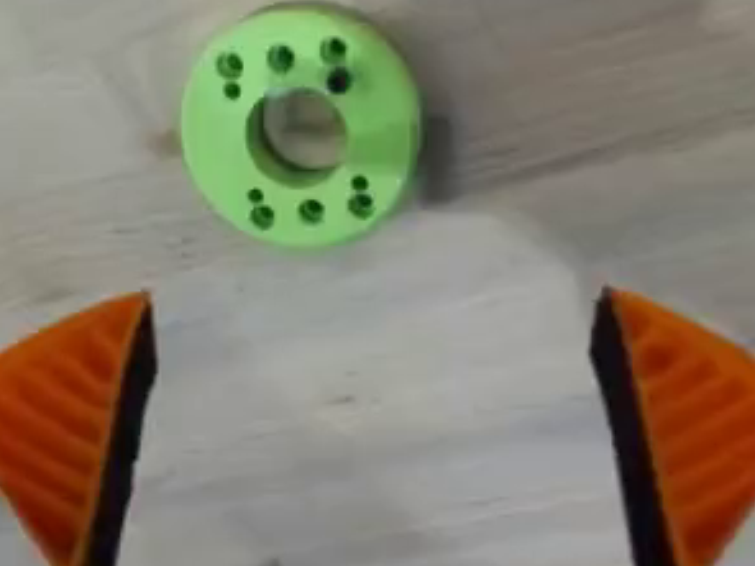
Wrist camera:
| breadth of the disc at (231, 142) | 3.4 in |
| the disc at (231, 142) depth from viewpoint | 13.5 in |
